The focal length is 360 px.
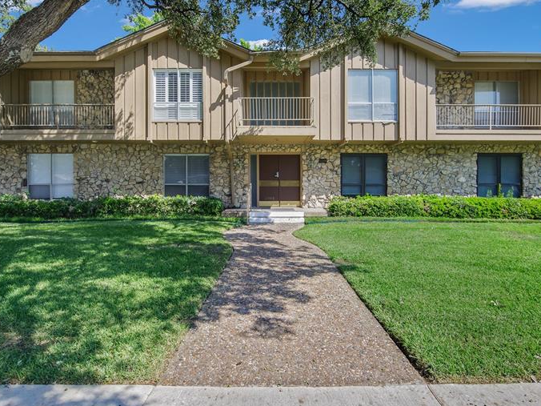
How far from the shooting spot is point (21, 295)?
451 centimetres

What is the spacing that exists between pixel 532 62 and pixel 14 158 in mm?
20391

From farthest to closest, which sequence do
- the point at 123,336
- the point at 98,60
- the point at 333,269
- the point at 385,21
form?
1. the point at 98,60
2. the point at 385,21
3. the point at 333,269
4. the point at 123,336

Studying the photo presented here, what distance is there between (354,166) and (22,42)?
1188 cm

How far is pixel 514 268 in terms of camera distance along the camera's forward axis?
18.5 feet

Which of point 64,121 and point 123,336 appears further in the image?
point 64,121

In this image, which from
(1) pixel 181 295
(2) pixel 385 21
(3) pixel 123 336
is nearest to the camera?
(3) pixel 123 336

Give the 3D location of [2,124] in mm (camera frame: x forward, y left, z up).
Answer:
(13358, 9903, 2899)

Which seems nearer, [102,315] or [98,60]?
[102,315]

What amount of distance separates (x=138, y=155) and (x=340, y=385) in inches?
525

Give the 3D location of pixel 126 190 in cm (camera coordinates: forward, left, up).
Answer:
(1444, 570, 49)

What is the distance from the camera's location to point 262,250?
7.59 metres

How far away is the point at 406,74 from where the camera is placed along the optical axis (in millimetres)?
13338

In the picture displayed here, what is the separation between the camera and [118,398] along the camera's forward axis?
8.59 ft

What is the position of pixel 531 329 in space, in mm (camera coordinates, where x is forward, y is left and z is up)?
(3574, -2538, -1226)

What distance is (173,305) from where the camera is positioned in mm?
4275

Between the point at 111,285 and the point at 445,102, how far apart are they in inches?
573

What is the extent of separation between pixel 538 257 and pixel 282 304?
4.80 meters

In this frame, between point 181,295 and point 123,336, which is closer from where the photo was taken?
point 123,336

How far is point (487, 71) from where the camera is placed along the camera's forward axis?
14.7 m

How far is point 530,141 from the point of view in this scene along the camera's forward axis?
44.9 feet

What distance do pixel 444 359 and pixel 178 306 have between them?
2782 millimetres

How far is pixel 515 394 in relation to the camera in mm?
2690
